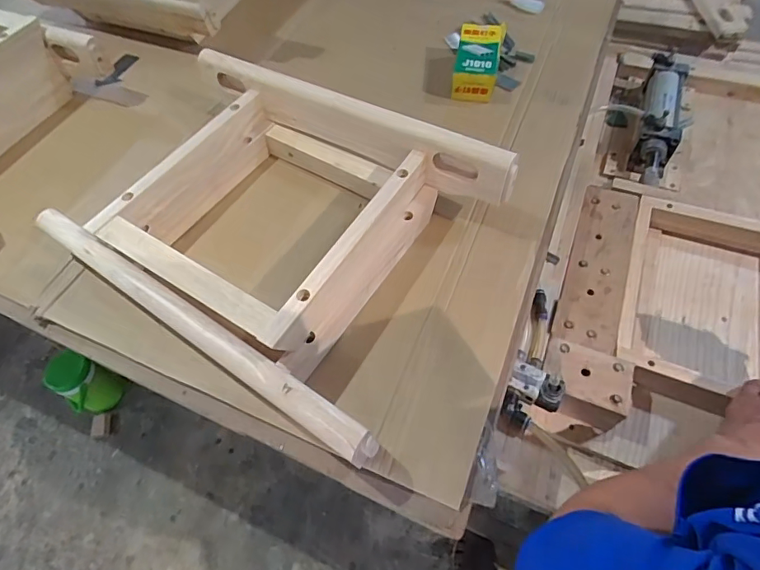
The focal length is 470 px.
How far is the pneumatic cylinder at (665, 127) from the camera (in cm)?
85.1
